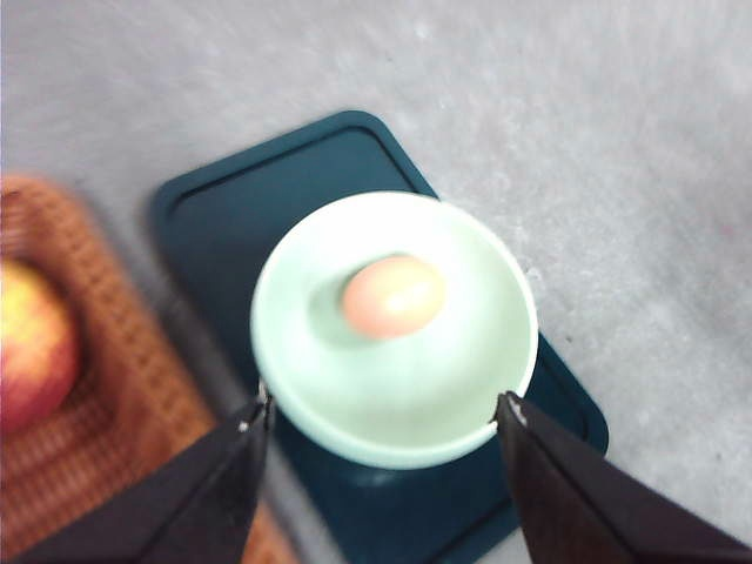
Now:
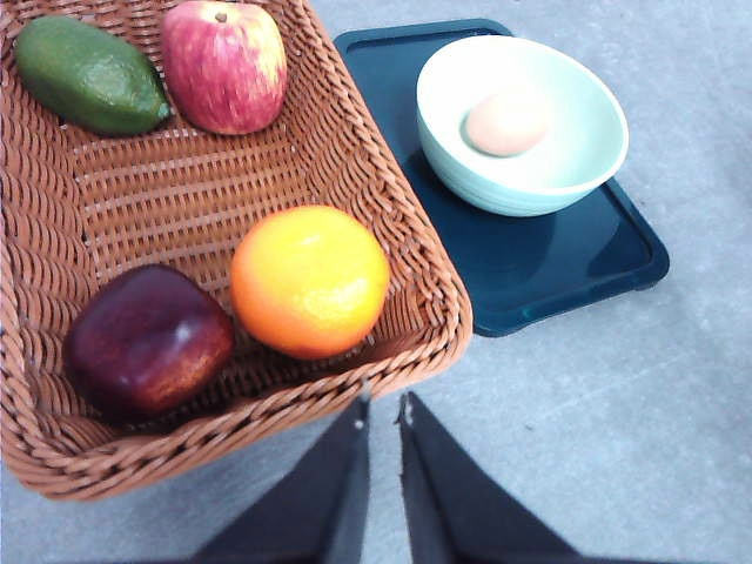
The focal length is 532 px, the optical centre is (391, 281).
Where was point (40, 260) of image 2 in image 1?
out of view
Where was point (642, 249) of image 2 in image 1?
[574, 418]
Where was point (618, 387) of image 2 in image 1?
out of view
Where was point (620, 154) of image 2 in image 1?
[529, 359]
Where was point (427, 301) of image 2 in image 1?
out of view
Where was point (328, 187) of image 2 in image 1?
hidden
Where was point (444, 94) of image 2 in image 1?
[299, 289]
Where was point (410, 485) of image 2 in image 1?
on the gripper
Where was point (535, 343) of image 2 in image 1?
out of view
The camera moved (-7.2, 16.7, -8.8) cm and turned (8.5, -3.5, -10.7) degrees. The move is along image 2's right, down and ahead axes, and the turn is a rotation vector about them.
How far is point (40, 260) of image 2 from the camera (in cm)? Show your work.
Same point in image 1: out of view, so can't triangulate
Depth by eye ≈ 24.8 cm
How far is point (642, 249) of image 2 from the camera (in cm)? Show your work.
Same point in image 1: (574, 418)
Lens distortion: small
With the camera's turn undone = (574, 418) rotated by (-8.5, 3.5, 10.7) degrees = (584, 548)
Parallax in y = 548 − 249 = 299 px
Pixels from centre = 548 − 281 = 267 px
Depth = (focal length × move down − pixels from centre × move ahead) / parallax = (532 × 16.7 − 267 × (-8.8)) / 299 = (8884.4 − (-2349.6)) / 299 = 11234 / 299 = 37.6 cm
